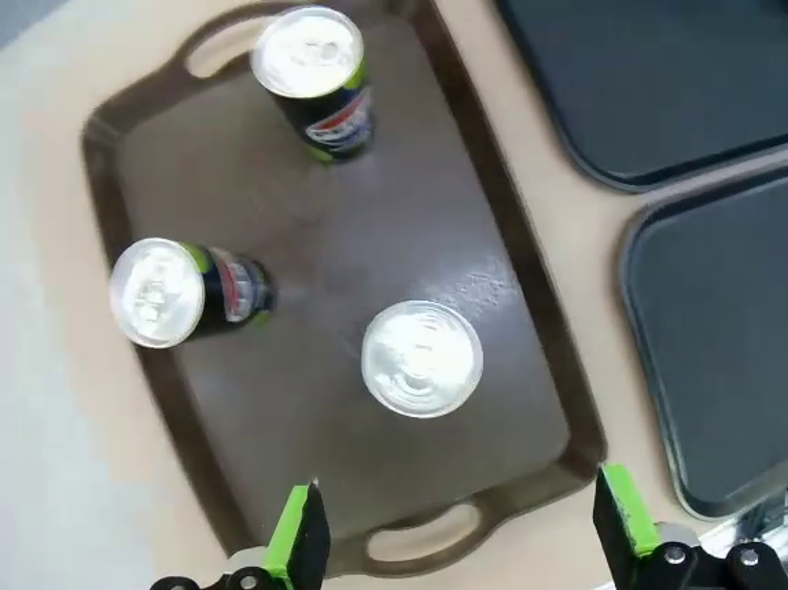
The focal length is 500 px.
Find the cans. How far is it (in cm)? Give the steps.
Pixel: (422, 360)
Opposite edges: (361, 359), (482, 359)
Size in the image = 482 − 361 = 121 px
Actual size ≈ 5.3 cm
Depth = focal length × actual size ÷ size in the image = 500 × 5.3 ÷ 121 = 21.9 cm
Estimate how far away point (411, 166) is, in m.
0.326
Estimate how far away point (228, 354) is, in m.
0.331
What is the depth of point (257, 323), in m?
0.326
